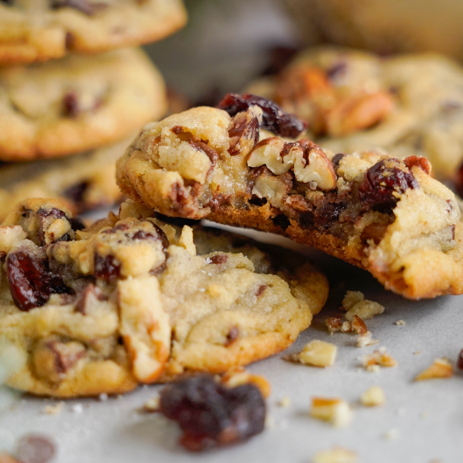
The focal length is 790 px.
**Question:** How far back from the lens is the cookie crumb at <316, 354> in mm?
**Answer:** 142 mm

**Question:** Measure the width of the dried cranberry at <213, 411> from the image. Answer in mm.
**Answer:** 11 mm

**Question:** From end to end, how long is the dried cranberry at <213, 411> in mm?
**Answer:** 16 mm

**Question:** what's the real distance the dried cranberry at <213, 411> to the cookie crumb at <316, 354>
Answer in mm.
**Answer:** 27 mm

